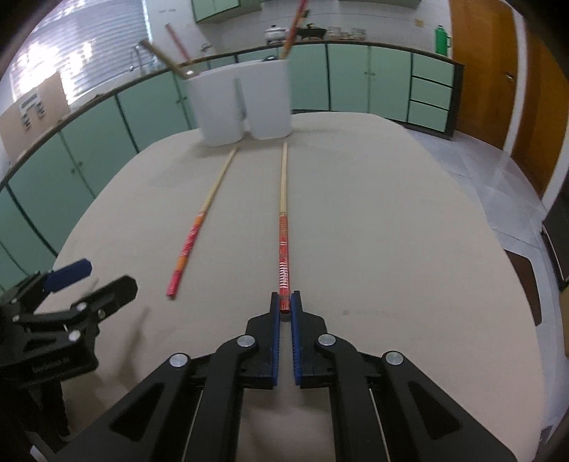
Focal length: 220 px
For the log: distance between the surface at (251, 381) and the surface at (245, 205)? The distance is about 16.5 centimetres.
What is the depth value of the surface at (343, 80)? That's 148.3 centimetres.
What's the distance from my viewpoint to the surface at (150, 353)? I'd estimate 11.6 centimetres.
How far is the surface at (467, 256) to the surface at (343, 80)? The distance is about 200.5 centimetres.
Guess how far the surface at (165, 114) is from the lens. It's roughly 121.8 centimetres from the lens.
